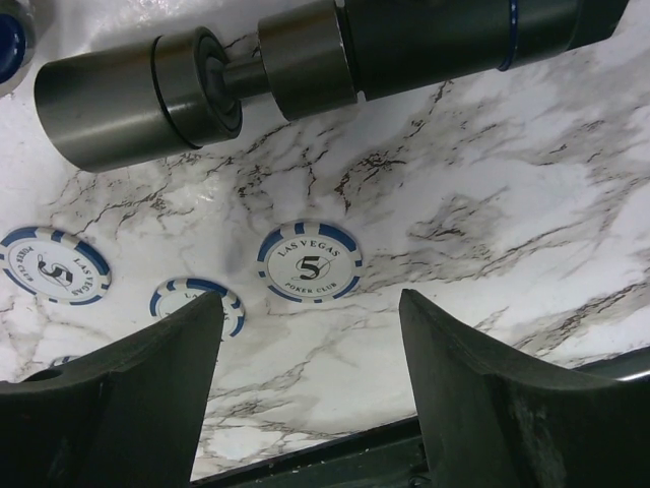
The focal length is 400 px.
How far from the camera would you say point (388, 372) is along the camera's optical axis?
206 millimetres

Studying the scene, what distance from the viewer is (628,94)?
112mm

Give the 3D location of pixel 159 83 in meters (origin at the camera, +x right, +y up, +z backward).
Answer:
(-0.036, 0.035, -0.086)

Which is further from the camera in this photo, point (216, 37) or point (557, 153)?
point (557, 153)

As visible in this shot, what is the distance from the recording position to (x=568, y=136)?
4.74 inches

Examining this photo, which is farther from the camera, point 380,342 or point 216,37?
point 380,342

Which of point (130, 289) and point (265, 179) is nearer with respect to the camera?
point (265, 179)

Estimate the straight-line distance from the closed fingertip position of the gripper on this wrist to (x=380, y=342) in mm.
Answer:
56

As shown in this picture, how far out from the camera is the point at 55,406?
56mm

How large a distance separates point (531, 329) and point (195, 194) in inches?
6.19

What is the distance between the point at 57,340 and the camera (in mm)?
189

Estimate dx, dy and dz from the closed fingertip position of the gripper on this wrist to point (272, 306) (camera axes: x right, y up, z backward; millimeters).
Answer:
(-18, -6, -23)

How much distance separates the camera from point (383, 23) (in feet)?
0.264

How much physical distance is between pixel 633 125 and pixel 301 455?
0.883ft

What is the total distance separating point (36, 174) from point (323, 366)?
0.478ft

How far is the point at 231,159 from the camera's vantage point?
0.126 m

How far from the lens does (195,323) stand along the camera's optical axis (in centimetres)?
11.6

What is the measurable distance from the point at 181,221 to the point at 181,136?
0.055 metres

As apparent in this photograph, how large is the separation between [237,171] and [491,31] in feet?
0.268

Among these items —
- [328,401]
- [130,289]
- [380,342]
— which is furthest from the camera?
[328,401]

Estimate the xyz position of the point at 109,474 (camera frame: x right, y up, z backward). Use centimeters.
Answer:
(-4.0, -4.2, -7.2)

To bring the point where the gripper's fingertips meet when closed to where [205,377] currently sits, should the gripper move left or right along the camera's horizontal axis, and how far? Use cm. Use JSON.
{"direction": "left", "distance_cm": 3.2}

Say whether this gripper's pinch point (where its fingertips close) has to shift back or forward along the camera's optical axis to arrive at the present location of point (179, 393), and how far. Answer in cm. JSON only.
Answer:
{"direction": "back", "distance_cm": 4.8}

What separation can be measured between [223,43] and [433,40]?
55 millimetres

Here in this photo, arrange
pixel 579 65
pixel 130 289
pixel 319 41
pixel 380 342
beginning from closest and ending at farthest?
pixel 319 41
pixel 579 65
pixel 130 289
pixel 380 342

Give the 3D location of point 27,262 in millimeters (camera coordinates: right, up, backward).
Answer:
(-117, -7, -154)

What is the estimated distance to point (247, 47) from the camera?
104 millimetres
